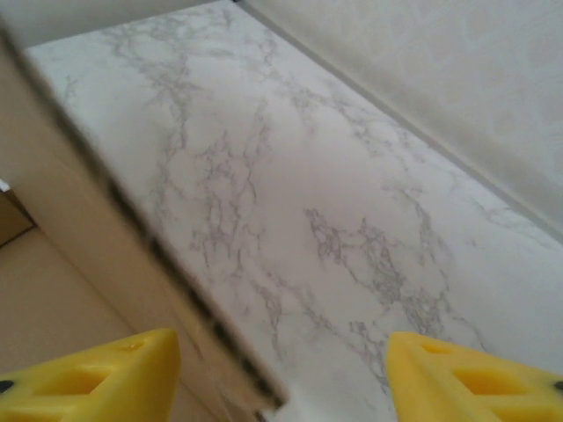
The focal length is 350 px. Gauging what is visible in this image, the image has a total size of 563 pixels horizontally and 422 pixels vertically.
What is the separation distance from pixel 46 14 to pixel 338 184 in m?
0.616

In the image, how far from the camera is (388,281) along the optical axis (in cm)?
28.4

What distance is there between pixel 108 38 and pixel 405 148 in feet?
1.756

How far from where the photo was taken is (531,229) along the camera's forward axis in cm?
31.2

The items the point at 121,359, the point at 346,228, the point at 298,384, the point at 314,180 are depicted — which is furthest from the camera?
the point at 314,180

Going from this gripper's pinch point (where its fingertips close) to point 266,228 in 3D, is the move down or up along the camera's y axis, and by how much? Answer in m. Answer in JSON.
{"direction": "up", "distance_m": 0.023}

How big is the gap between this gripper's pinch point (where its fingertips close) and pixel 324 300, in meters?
0.188

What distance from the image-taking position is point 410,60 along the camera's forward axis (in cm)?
39.9

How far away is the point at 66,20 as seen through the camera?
61.5 cm

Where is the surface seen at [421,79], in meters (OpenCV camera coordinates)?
(0.162, -0.155, 0.396)

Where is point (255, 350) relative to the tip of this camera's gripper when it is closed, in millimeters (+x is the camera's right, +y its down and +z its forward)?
(-19, 64, 159)

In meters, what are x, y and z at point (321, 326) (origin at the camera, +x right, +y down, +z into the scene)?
(0.030, 0.085, 0.262)

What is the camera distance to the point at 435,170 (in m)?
0.363

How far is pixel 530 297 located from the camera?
0.271 meters

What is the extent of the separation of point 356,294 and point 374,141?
196mm

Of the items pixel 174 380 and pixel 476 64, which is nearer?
pixel 174 380

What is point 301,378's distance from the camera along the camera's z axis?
239mm

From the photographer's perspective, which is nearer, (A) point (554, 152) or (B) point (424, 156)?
(A) point (554, 152)

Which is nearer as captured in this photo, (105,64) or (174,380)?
(174,380)

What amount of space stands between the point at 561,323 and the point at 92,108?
0.550m

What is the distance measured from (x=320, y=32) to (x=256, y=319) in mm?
456

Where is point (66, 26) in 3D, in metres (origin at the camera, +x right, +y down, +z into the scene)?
(-0.388, -0.338, 0.619)

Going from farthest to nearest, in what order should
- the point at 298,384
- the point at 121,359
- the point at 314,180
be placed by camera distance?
the point at 314,180 → the point at 298,384 → the point at 121,359

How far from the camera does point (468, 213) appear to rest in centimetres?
32.6

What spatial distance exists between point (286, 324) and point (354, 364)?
0.186 feet

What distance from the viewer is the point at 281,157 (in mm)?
384

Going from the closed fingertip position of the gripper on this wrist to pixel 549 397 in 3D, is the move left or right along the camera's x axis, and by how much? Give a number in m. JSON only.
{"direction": "right", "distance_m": 0.045}
